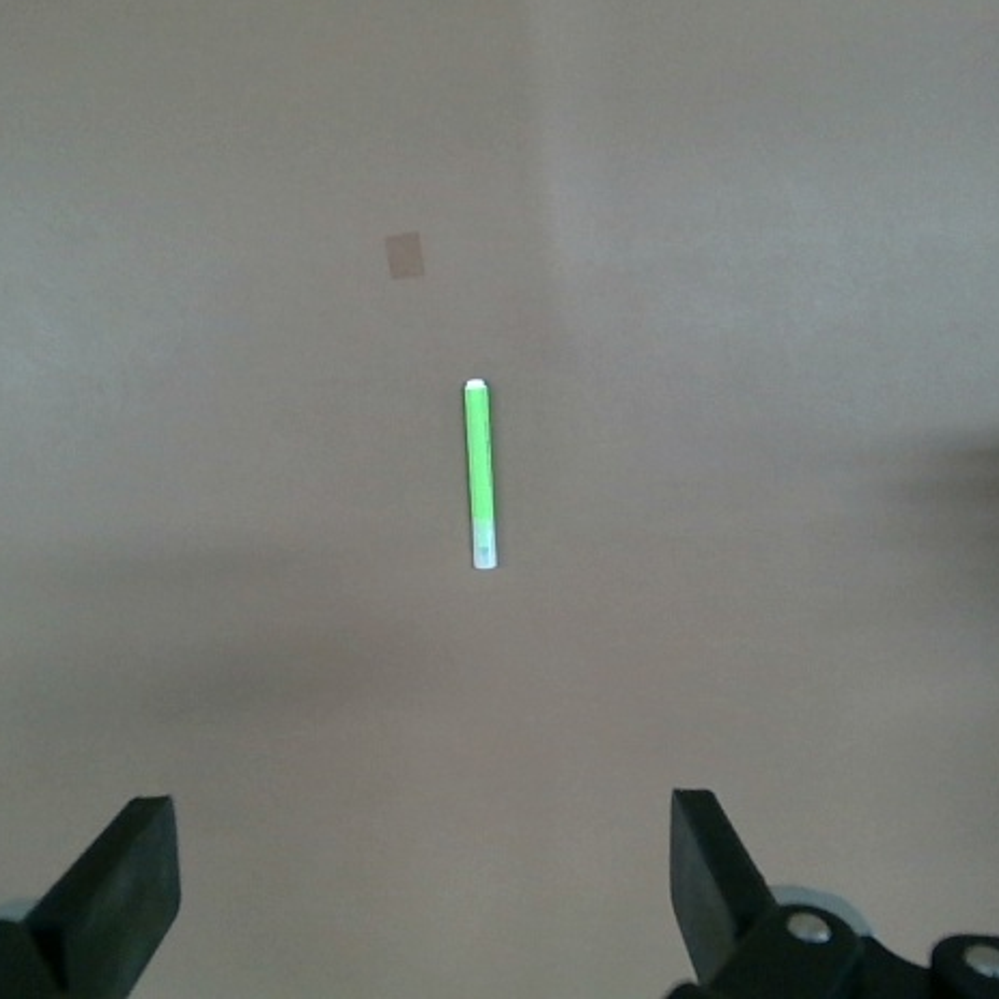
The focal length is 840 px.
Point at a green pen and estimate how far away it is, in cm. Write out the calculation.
Location: (476, 390)
Edges: (475, 379), (485, 566)
Apparent span = sqrt((485 - 475)^2 + (566 - 379)^2) = 187 px
True span: about 13.2 cm
Depth = focal length * true span / apparent span = 840 * 13.2 / 187 = 59.3 cm
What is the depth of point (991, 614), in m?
0.594
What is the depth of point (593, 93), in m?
0.557
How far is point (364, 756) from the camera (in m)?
0.618
